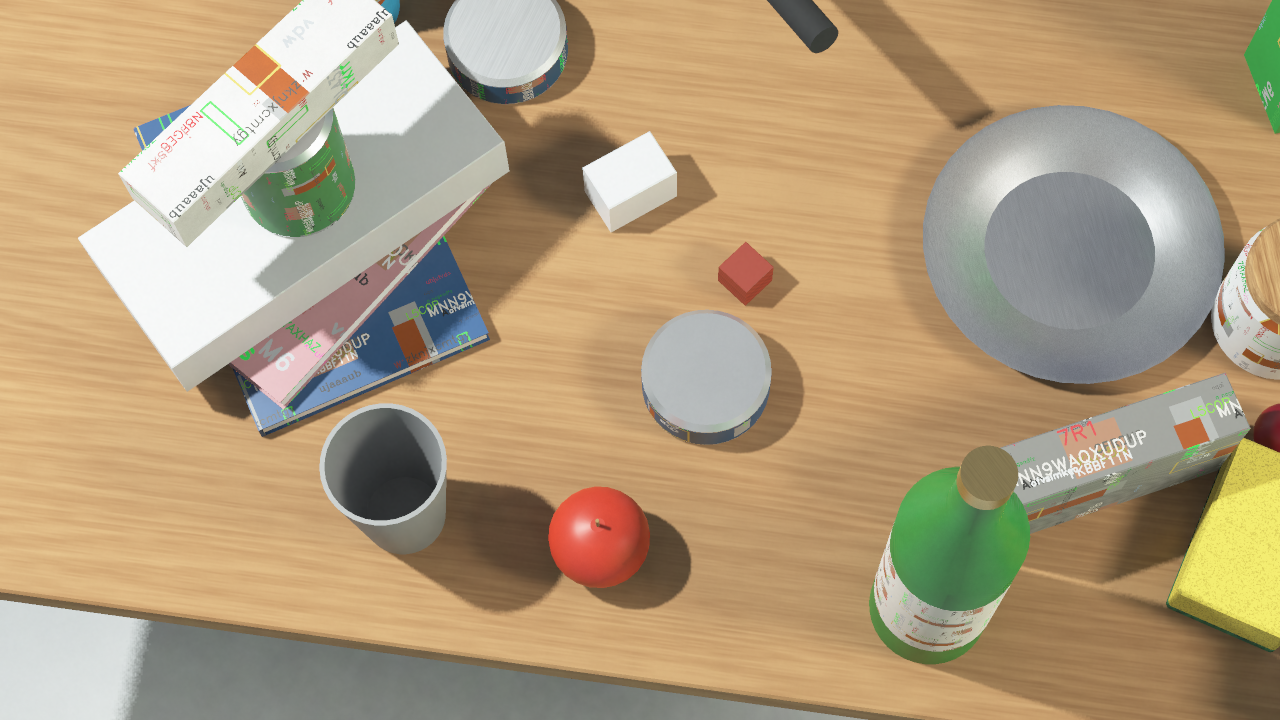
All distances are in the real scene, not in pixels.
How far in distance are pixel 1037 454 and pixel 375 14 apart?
0.482 metres

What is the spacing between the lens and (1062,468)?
4.549ft

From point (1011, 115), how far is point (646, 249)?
266mm

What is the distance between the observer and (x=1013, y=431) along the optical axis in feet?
4.895

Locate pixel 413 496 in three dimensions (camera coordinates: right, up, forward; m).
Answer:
(-0.148, -0.089, 1.479)

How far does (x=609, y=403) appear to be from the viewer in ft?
4.930

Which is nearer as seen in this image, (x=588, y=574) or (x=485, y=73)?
(x=588, y=574)

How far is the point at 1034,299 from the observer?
1.518 m

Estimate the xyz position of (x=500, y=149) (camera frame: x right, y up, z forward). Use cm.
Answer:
(-9.2, 13.8, 148.8)

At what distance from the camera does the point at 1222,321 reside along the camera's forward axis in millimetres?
1483

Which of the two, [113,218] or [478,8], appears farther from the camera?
[478,8]

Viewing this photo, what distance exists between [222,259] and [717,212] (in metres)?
0.336

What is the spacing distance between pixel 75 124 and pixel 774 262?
49.6 centimetres

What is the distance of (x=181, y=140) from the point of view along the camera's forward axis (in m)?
1.321

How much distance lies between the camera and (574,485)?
4.870 feet

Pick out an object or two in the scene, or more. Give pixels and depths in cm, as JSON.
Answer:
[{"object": "bottle", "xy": [950, 558], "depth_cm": 124.4}, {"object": "plate", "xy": [1073, 244], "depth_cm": 153.1}]

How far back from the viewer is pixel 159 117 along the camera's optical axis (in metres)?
1.562
